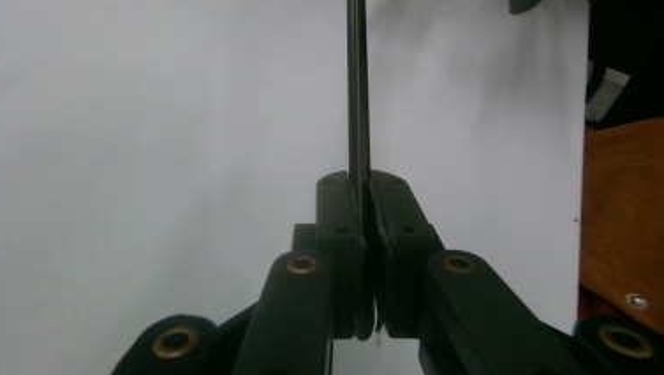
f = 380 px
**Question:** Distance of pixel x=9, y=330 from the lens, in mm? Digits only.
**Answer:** 123

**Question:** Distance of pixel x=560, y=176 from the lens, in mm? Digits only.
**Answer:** 212

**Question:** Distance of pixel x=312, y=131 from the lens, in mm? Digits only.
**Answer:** 194

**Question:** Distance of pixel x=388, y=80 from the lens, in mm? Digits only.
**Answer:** 226

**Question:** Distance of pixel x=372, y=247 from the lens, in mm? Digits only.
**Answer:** 91

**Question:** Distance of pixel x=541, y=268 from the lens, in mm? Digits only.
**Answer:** 179

